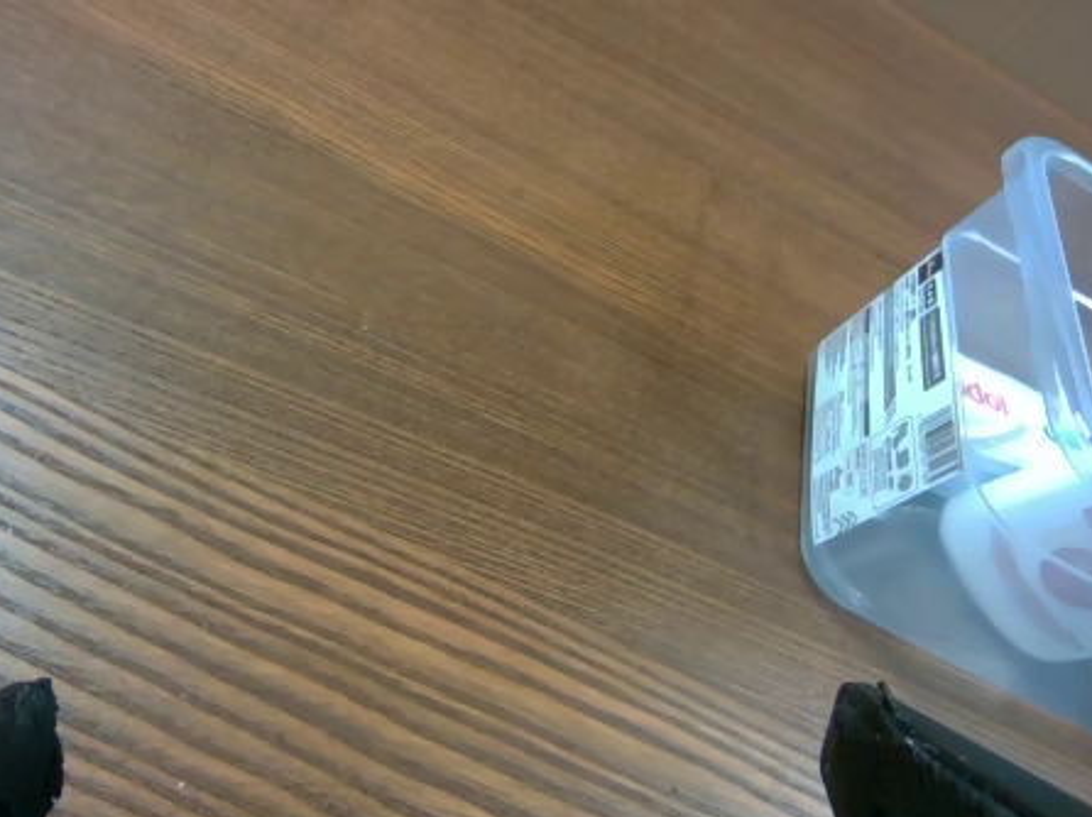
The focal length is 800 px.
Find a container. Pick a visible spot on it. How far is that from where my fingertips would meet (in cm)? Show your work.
Where the fingertips would meet: at (441, 722), depth: about 9.5 cm
Container: at (1014, 522), depth: about 20.0 cm
Ahead = object depth - fingertip depth = 20.0 - 9.5 = 10.5 cm
Right of the fingertips: about 14.4 cm
Down from the fingertips: about -1.3 cm
Straight-line distance = sqrt(ahead^2 + right^2 + down^2) = sqrt(10.5^2 + 14.4^2 + (-1.3)^2) = 17.9 cm
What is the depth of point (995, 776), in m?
0.069
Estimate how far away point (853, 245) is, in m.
0.360
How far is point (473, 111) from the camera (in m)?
0.304
